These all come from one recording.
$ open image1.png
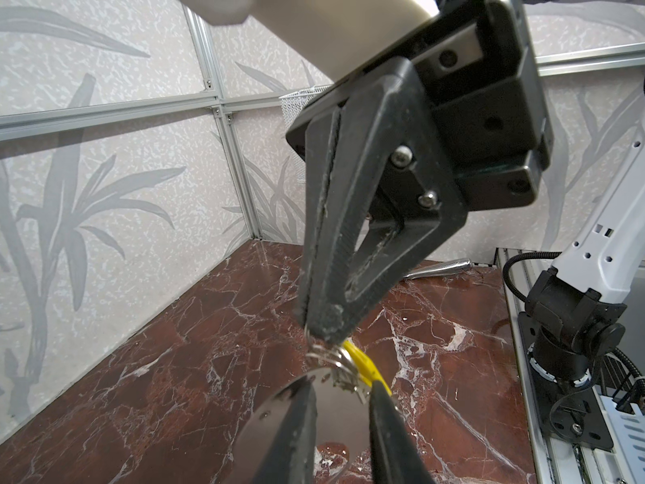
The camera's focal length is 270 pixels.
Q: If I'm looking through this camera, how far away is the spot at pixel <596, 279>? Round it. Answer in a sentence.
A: From the look of it, the spot at pixel <596, 279> is 11 inches from the camera.
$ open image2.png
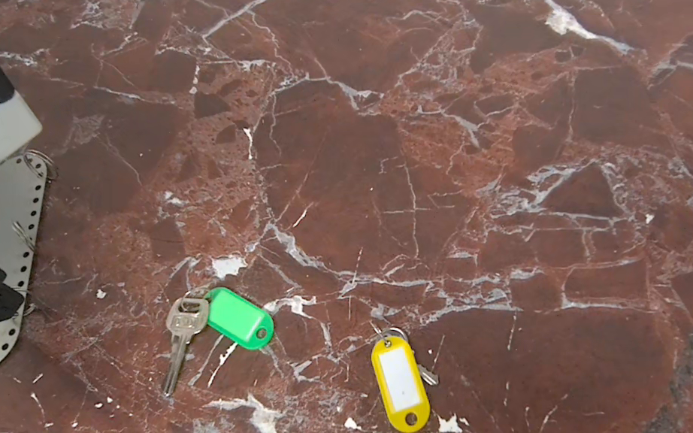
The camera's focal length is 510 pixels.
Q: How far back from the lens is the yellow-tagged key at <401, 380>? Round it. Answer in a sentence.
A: From the viewpoint of this photo, the yellow-tagged key at <401, 380> is 10 inches away.
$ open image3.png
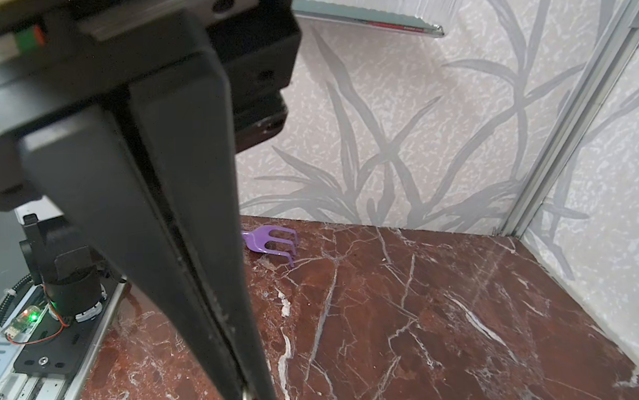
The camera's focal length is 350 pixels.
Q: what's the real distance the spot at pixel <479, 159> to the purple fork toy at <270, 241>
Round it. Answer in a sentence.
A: The spot at pixel <479, 159> and the purple fork toy at <270, 241> are 17 inches apart.
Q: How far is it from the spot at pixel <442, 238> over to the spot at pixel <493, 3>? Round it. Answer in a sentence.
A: The 3D distance between the spot at pixel <442, 238> and the spot at pixel <493, 3> comes to 14 inches.
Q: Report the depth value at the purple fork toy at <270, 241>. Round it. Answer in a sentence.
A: The purple fork toy at <270, 241> lies at roughly 23 inches from the camera.
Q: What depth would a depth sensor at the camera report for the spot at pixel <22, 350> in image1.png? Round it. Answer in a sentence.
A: The spot at pixel <22, 350> in image1.png sits 19 inches from the camera.
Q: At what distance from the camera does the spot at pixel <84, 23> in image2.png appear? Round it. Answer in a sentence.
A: The image puts the spot at pixel <84, 23> in image2.png at a depth of 18 inches.
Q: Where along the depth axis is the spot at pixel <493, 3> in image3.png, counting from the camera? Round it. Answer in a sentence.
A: The image puts the spot at pixel <493, 3> in image3.png at a depth of 25 inches.
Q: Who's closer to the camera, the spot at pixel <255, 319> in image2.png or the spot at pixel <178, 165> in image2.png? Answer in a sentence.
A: Of the spot at pixel <255, 319> in image2.png and the spot at pixel <178, 165> in image2.png, nearest the camera position is the spot at pixel <255, 319> in image2.png.
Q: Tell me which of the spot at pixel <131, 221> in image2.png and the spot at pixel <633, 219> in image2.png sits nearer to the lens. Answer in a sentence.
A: In the comparison between the spot at pixel <131, 221> in image2.png and the spot at pixel <633, 219> in image2.png, the closer to the camera is the spot at pixel <633, 219> in image2.png.
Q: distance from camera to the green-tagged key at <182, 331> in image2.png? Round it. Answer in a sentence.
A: Along the camera's viewing axis, the green-tagged key at <182, 331> in image2.png is 11 inches out.
